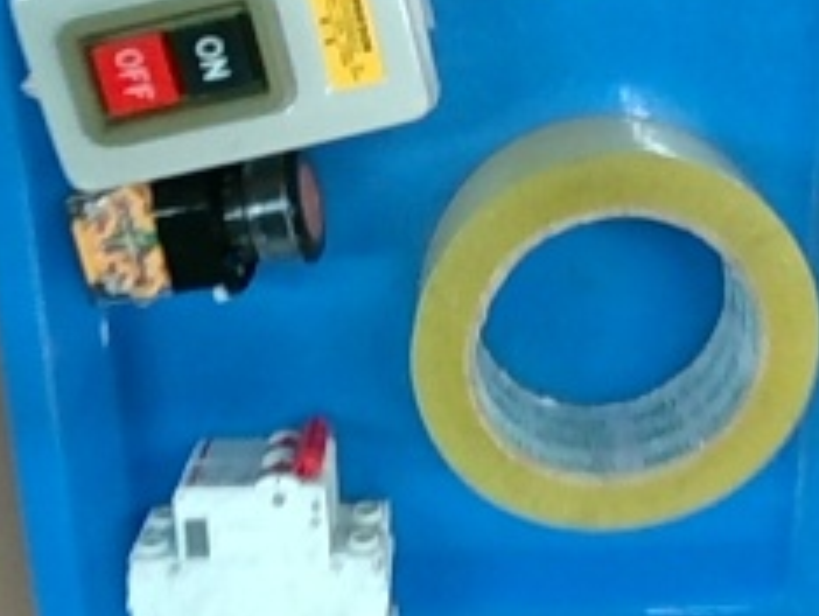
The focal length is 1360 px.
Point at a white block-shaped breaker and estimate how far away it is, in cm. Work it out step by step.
Location: (264, 572)
Endpoints: (130, 555), (389, 550)
Apparent span = √((389 − 130)² + (555 − 550)²) = 259 px
Physical span ≈ 7.8 cm
Depth = focal length × physical span / apparent span = 1360 × 7.8 / 259 = 41.0 cm
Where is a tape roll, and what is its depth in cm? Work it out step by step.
Location: (659, 456)
Endpoints: (421, 289), (816, 363)
Apparent span = √((816 − 421)² + (363 − 289)²) = 402 px
Physical span ≈ 11.0 cm
Depth = focal length × physical span / apparent span = 1360 × 11.0 / 402 = 37.2 cm
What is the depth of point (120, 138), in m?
0.345
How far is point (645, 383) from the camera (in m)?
0.428
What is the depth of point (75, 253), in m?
0.393
